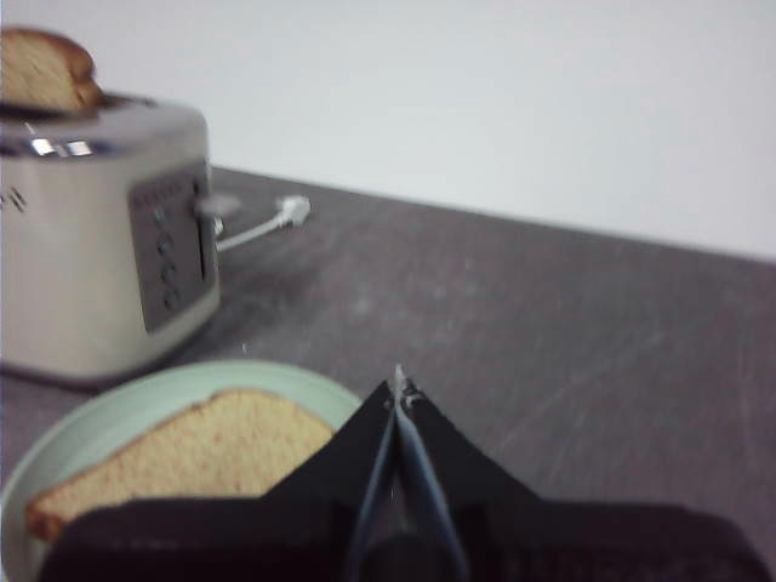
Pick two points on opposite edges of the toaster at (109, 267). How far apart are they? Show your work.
Physical size ~ 20.5 cm
Opposite edges: (109, 96), (109, 382)
Size in the image = 382 - 96 = 286 px
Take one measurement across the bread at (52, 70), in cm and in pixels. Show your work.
Physical size ~ 5.2 cm
Opposite edges: (52, 33), (52, 108)
Size in the image = 108 - 33 = 75 px
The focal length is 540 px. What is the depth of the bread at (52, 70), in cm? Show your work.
Depth = focal length * physical size / size in the image = 540 * 5.2 / 75 = 37.4 cm
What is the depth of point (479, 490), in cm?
8.2
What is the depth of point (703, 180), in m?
0.684
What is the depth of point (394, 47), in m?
0.714
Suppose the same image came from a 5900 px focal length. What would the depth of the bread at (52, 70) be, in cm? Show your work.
Depth = focal length * physical size / size in the image = 5900 * 5.2 / 75 = 409.1 cm
